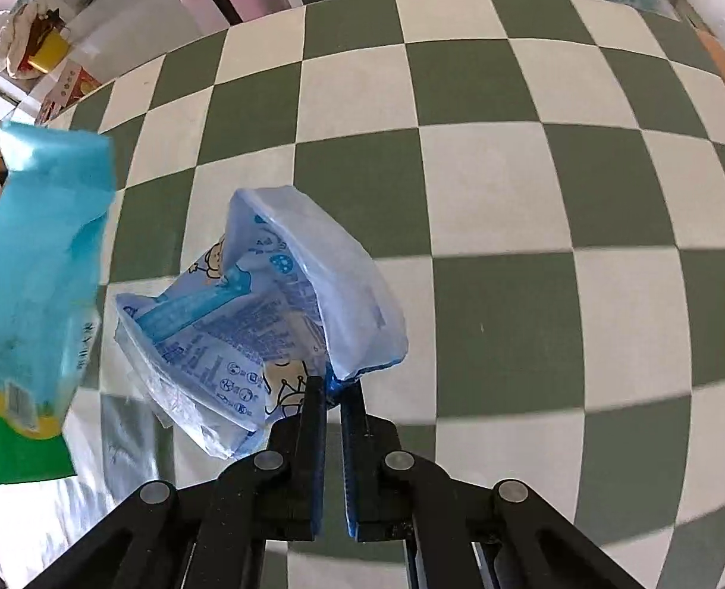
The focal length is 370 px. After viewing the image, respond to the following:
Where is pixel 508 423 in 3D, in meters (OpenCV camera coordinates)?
(0.069, 0.059, 0.155)

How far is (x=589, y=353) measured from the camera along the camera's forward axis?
0.153m

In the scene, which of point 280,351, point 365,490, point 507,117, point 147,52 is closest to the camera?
point 365,490

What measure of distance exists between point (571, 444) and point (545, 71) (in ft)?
0.721

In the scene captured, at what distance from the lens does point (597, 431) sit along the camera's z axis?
144 millimetres

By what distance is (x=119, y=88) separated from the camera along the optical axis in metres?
0.276

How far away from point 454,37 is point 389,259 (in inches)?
6.70

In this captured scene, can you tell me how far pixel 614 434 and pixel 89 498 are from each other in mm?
345

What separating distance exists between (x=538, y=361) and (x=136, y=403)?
0.765 ft

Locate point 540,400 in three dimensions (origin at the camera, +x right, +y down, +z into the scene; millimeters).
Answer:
(85, 49, 153)

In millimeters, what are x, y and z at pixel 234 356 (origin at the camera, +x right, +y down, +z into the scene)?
(-43, 21, 118)

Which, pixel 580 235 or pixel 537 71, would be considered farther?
pixel 537 71

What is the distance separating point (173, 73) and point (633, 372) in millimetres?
403

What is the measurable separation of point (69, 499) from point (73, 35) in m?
4.031

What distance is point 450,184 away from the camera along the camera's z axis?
184 millimetres

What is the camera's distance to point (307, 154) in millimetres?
205

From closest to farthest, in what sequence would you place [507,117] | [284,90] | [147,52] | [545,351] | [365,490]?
[365,490], [545,351], [507,117], [284,90], [147,52]

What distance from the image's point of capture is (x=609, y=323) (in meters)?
0.153

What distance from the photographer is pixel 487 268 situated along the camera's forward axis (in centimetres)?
17.1

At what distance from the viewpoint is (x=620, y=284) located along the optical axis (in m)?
0.155

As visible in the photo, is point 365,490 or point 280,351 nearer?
point 365,490

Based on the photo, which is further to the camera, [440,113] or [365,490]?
[440,113]

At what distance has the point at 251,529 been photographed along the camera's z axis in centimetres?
5.6
